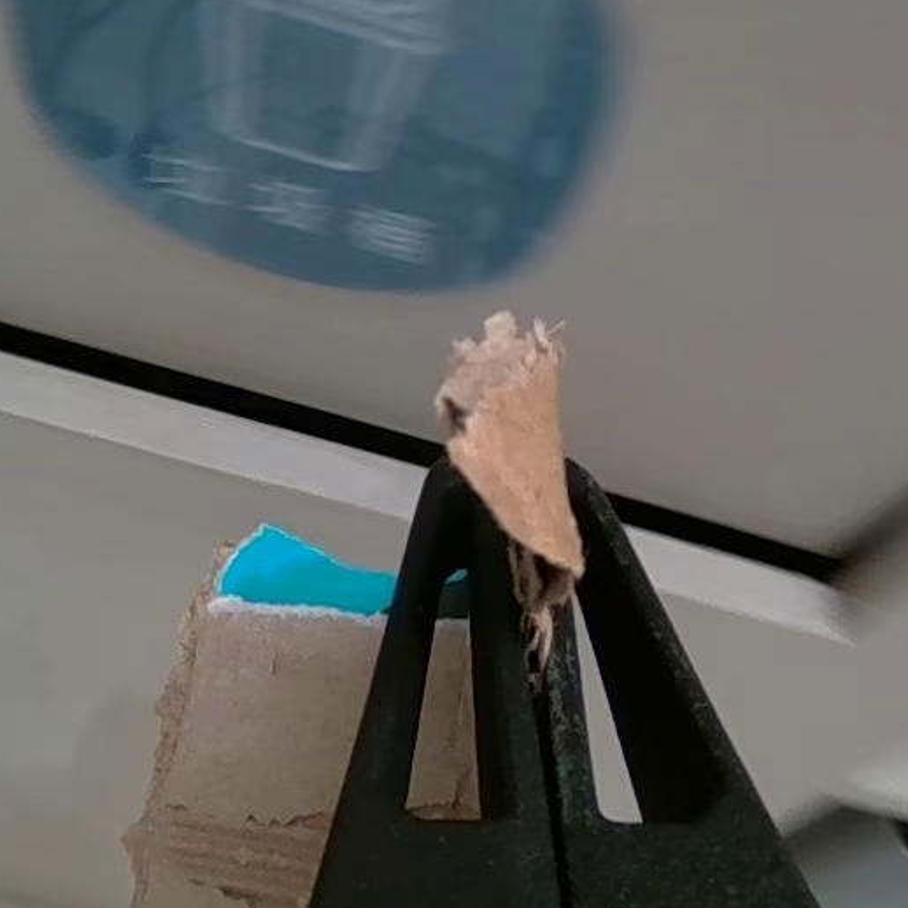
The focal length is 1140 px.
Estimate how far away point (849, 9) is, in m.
0.16
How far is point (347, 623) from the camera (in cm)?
13.6
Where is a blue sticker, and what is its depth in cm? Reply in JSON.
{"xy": [318, 49], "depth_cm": 18.3}
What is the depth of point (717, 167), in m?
0.19
